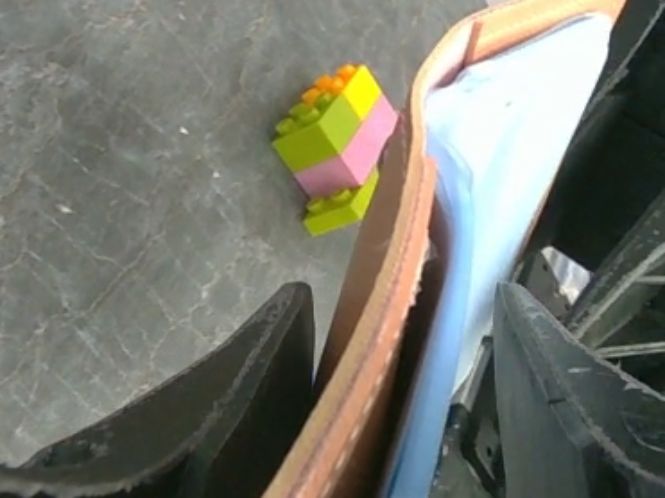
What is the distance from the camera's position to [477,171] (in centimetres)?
12.9

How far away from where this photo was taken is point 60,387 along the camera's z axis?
0.889 ft

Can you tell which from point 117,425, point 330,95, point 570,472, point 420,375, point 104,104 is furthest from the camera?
point 330,95

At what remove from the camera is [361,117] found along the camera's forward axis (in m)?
0.393

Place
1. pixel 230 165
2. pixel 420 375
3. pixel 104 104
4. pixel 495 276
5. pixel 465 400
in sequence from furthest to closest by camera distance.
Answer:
pixel 465 400
pixel 230 165
pixel 104 104
pixel 495 276
pixel 420 375

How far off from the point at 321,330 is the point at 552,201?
0.176 metres

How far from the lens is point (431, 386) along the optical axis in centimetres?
11.1

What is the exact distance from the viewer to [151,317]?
305 mm

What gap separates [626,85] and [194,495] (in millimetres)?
196

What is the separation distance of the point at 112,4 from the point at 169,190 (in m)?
0.082

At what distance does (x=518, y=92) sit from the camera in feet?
0.444

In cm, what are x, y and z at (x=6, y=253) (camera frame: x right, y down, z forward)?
(-10.7, 0.1, 26.8)

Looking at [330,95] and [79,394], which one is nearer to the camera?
[79,394]

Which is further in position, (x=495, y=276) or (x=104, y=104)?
(x=104, y=104)

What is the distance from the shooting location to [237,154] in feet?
1.196

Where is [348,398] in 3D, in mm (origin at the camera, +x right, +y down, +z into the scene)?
(2, 18, 96)

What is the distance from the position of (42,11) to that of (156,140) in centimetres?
6.5

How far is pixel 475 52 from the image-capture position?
13.4cm

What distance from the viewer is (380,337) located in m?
0.102

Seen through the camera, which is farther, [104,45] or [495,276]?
[104,45]

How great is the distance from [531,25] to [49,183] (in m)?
0.201

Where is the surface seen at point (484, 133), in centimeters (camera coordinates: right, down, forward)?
(2.7, -2.0, 13.1)

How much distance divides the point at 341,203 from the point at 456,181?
25.8cm
